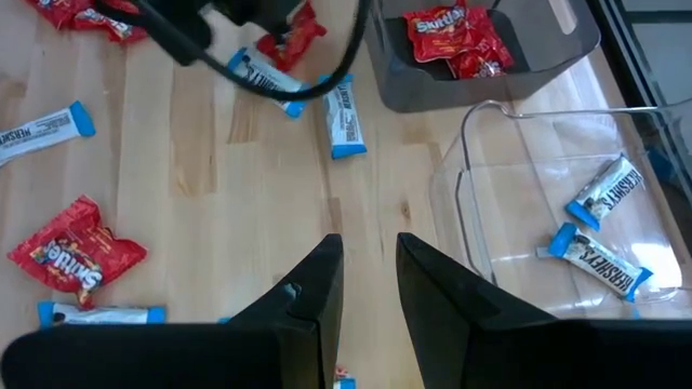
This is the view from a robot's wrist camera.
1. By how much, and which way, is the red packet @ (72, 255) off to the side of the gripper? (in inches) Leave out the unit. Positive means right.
-9.0
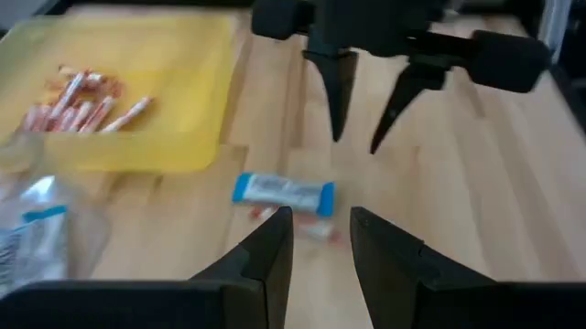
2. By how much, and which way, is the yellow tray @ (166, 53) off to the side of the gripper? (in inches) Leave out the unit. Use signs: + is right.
-7.3
